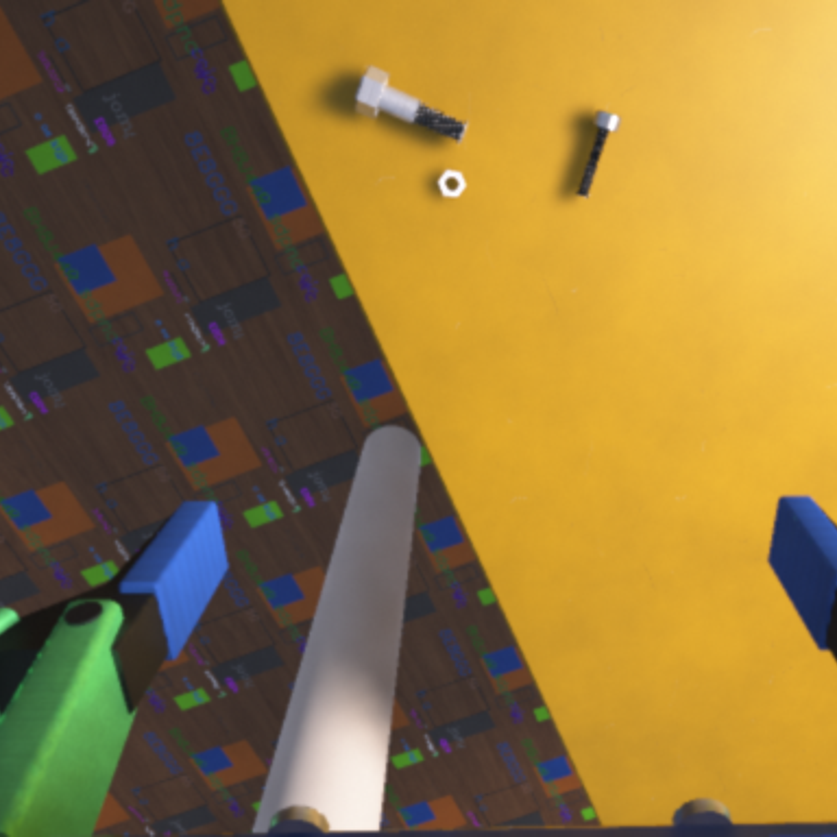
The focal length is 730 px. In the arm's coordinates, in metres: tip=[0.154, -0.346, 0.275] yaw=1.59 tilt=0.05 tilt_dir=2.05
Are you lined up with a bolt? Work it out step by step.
Bolt: at (596, 151)
Where the gripper would land: (475, 280)
Gap right in the picture ≈ 0.050 m
Gap up in the picture ≈ 0.055 m
Picture right, in the arm's axes = (cos(yaw), sin(yaw)) = (cos(1.59), sin(1.59)) = (-0.019, 1.000)
Picture up, in the arm's axes = (-sin(yaw), cos(yaw)) = (-1.000, -0.019)
Move = gap right × picture right + gap up × picture up = 0.050 × (-0.019, 1.000) + 0.055 × (-1.000, -0.019) = (-0.056, 0.049) m
Target = tip + move = (0.154, -0.346) + (-0.056, 0.049) = (0.098, -0.297) m
Distance to move = √((-0.056)² + 0.049²) = 0.074 m
Lined up (within 0.02 m)? 0.074 ≥ 0.02, so no
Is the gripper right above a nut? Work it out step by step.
Nut: at (458, 177)
Where the gripper would land: (475, 280)
Gap right in the picture ≈ -0.007 m
Gap up in the picture ≈ 0.044 m
Picture right, in the arm's axes = (cos(yaw), sin(yaw)) = (cos(1.59), sin(1.59)) = (-0.019, 1.000)
Picture up, in the arm's axes = (-sin(yaw), cos(yaw)) = (-1.000, -0.019)
Move = gap right × picture right + gap up × picture up = -0.007 × (-0.019, 1.000) + 0.044 × (-1.000, -0.019) = (-0.044, -0.008) m
Target = tip + move = (0.154, -0.346) + (-0.044, -0.008) = (0.110, -0.354) m
Distance to move = √((-0.044)² + (-0.008)²) = 0.045 m
Lined up (within 0.02 m)? 0.045 ≥ 0.02, so no
